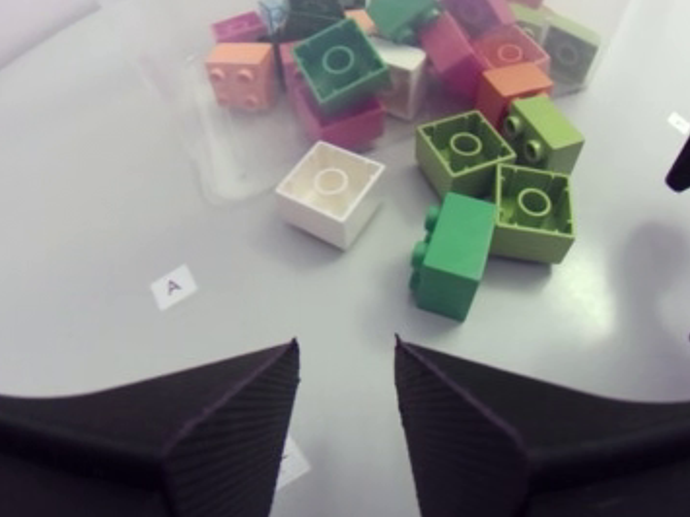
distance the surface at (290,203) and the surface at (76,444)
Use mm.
Roughly 136mm.
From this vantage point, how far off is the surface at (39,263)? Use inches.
Roughly 7.4in.
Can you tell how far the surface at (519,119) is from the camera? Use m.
Roughly 0.173m.
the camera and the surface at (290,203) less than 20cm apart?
Yes.
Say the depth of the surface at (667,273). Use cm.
Roughly 15.7cm.
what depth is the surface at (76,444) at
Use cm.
Roughly 3.7cm.
